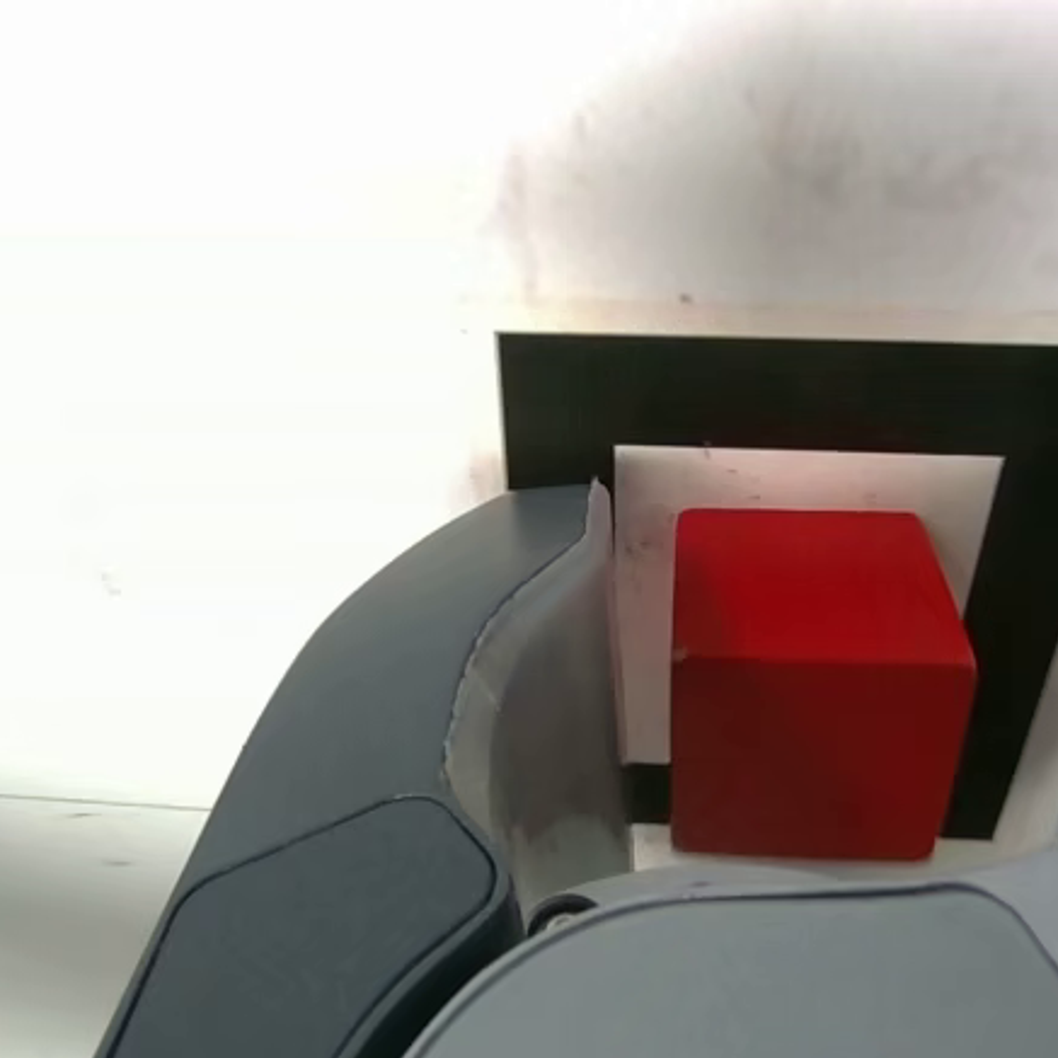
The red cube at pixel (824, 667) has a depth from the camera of 5.0 in.
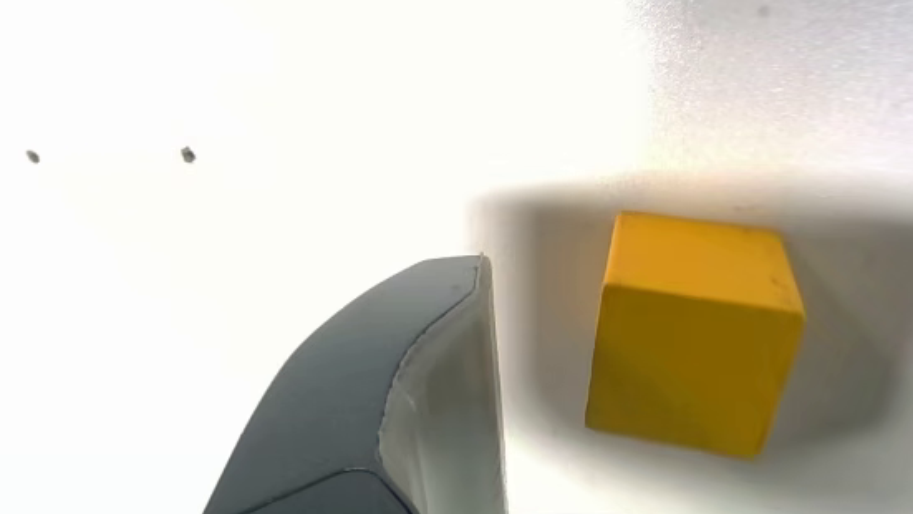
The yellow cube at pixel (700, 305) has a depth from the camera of 5.2 in.
